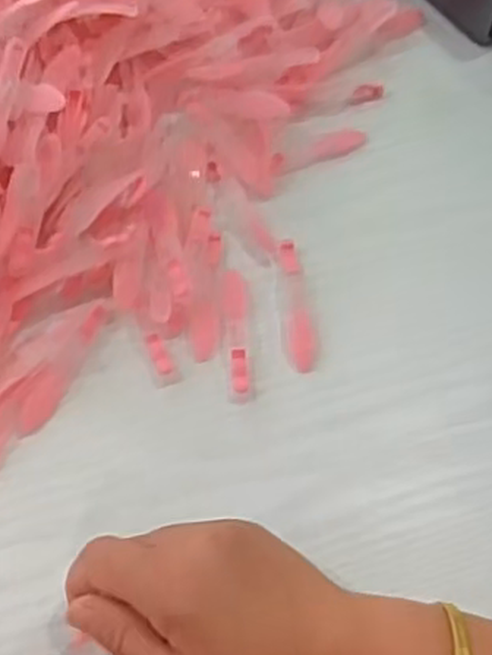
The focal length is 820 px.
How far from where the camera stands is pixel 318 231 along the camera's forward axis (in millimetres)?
473

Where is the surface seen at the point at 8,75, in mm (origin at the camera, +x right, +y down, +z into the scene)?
(-123, -129, 435)

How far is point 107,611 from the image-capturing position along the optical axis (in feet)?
1.00

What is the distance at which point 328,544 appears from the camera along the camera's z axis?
0.39 m

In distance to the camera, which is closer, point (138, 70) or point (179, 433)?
point (179, 433)

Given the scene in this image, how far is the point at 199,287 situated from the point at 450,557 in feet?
0.60

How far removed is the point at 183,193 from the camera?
1.537 ft

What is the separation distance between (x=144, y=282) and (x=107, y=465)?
0.328ft

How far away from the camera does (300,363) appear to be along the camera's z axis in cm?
42.7

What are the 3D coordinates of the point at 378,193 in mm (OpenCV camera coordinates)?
(72, -72, 483)

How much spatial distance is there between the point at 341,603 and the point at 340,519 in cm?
9.0

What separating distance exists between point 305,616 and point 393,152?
293 mm

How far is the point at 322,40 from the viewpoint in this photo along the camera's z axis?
1.756ft

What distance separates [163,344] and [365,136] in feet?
0.59

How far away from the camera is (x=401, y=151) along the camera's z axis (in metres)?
0.50

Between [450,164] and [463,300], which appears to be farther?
[450,164]

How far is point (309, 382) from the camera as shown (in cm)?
42.2

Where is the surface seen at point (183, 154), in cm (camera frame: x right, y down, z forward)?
(-3.7, -9.8, 48.9)

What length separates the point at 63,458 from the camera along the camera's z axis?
38.5 cm

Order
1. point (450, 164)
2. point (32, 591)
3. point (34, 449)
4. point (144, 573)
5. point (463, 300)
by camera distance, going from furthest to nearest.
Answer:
point (450, 164) > point (463, 300) > point (34, 449) > point (32, 591) > point (144, 573)

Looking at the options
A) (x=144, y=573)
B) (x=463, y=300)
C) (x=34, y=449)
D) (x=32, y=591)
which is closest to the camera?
(x=144, y=573)

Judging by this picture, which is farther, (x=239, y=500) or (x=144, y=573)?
(x=239, y=500)

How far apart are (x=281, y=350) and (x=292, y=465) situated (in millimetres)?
62
